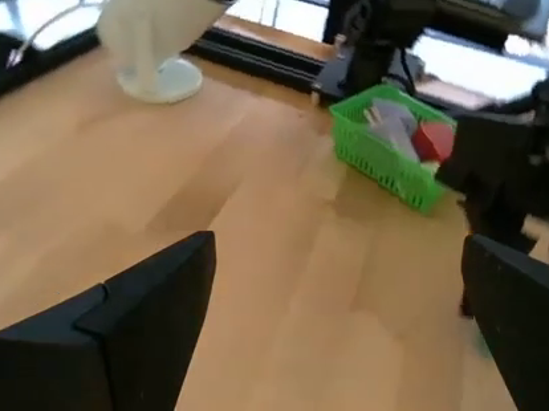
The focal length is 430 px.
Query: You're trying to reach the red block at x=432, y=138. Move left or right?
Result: right
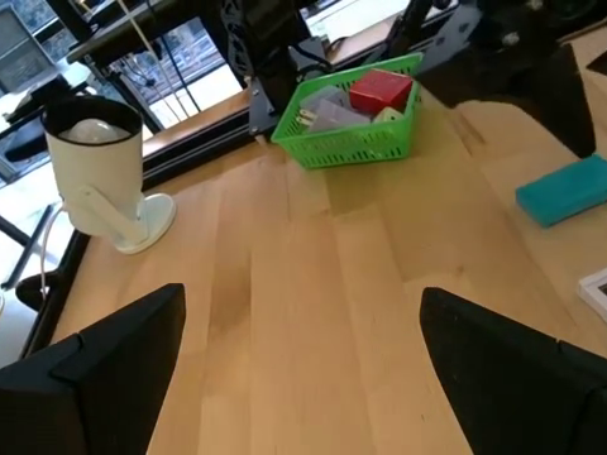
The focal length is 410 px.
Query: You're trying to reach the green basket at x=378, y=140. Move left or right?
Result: right
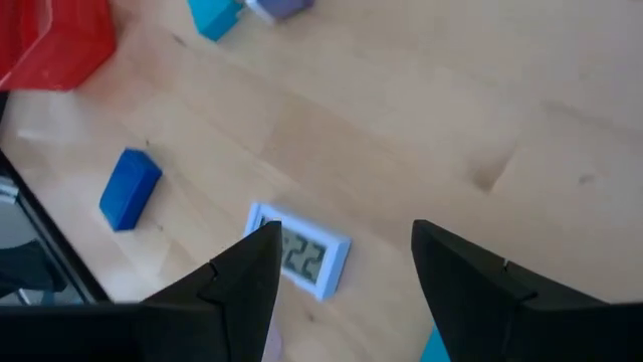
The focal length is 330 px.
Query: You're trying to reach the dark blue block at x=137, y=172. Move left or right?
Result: left
